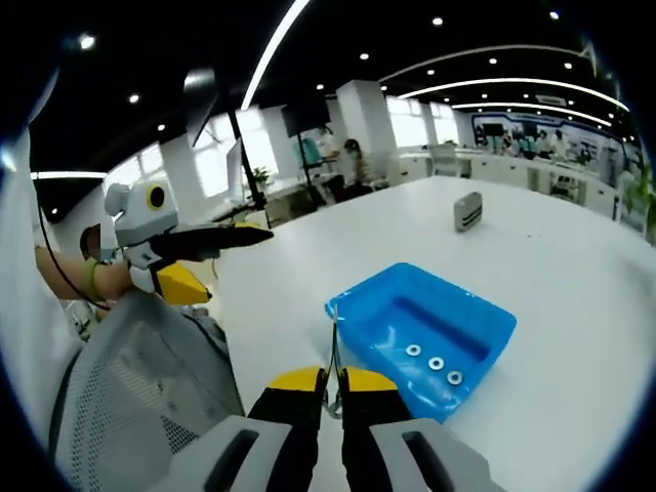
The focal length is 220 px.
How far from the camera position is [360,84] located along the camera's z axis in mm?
2914

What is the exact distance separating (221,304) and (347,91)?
170.45 inches

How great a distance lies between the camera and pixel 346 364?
21.6cm

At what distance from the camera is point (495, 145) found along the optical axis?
131.17 inches

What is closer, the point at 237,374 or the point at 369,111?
the point at 237,374

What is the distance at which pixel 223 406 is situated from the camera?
18.3cm

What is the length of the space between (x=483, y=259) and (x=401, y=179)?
3.537 m

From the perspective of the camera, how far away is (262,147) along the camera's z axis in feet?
12.151

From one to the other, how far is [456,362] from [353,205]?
26.87 inches

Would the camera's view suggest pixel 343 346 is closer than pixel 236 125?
Yes

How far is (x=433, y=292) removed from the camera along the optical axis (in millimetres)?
230

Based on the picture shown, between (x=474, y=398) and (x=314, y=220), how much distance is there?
661 mm

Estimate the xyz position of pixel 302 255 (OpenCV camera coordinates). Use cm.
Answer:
(-6.3, -1.7, 48.9)

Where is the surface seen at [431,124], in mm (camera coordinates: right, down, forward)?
(2822, -3905, 4688)

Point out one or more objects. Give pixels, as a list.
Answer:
- thin tweezers (335, 350)

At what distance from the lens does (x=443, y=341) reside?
0.665 feet

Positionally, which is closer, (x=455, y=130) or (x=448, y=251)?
(x=448, y=251)

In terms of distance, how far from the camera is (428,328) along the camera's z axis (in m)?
0.226
